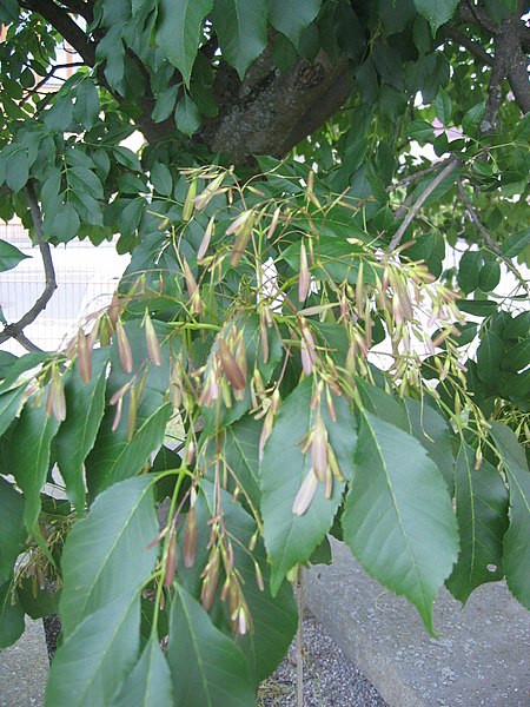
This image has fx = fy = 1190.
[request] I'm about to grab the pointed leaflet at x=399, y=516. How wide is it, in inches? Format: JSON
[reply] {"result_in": 1.5}
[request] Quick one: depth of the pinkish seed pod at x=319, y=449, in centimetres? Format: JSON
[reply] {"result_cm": 42.2}
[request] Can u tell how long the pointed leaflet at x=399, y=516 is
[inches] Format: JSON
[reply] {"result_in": 3.2}
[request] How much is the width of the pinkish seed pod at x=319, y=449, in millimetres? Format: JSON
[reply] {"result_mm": 5}
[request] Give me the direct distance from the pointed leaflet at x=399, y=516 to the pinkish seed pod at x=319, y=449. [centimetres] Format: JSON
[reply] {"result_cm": 4.0}
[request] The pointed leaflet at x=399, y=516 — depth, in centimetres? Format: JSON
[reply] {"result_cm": 43.2}
